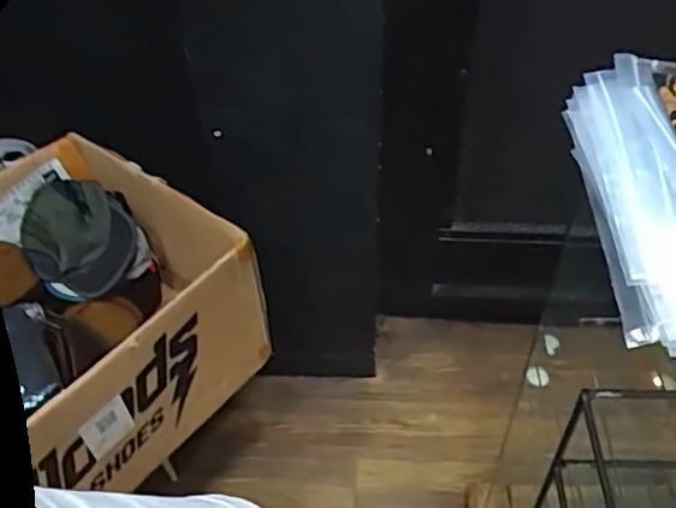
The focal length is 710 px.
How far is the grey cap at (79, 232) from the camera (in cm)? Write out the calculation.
Edge pixels: (77, 180), (77, 301)
Physical size: about 21.4 cm
Size in the image = 301 - 180 = 121 px
Depth = focal length * physical size / size in the image = 710 * 21.4 / 121 = 125.6 cm
